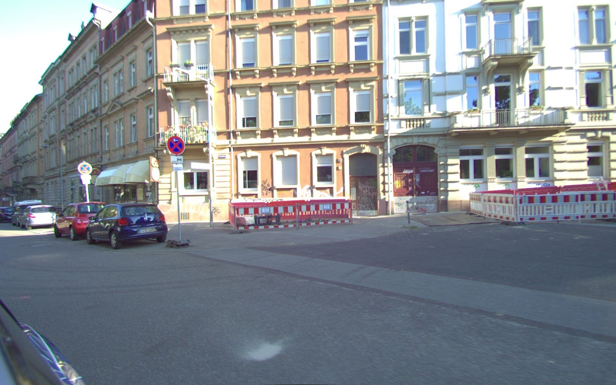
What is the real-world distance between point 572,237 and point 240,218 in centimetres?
1225

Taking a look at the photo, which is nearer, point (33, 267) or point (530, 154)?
point (33, 267)

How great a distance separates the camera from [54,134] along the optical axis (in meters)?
36.9

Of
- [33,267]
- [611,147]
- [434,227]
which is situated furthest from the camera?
[611,147]

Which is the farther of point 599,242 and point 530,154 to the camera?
point 530,154

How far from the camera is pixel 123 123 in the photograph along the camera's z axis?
2298cm

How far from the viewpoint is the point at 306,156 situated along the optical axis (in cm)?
1835

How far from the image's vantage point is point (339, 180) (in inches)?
715

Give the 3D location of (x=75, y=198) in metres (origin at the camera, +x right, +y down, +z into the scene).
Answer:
(-22.18, 0.65, 31.13)

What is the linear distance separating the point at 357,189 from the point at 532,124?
981 cm

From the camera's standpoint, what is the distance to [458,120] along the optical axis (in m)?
16.8

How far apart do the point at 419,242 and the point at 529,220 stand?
5.31 metres

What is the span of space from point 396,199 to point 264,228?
859 cm

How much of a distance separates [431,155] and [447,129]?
7.90ft

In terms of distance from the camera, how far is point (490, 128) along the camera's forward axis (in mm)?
16530

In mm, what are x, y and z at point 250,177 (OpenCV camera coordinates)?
(-3847, -1008, 23255)

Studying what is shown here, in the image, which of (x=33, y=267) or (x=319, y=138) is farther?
(x=319, y=138)

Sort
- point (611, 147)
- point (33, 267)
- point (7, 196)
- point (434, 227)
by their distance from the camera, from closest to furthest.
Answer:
1. point (33, 267)
2. point (434, 227)
3. point (611, 147)
4. point (7, 196)

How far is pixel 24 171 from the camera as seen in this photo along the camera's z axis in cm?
5089

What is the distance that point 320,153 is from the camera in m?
18.3

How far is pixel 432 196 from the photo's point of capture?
17.9 meters

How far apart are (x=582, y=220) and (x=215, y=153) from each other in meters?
17.1

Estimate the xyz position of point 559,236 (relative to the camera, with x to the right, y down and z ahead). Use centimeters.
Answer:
(702, 121, 877)
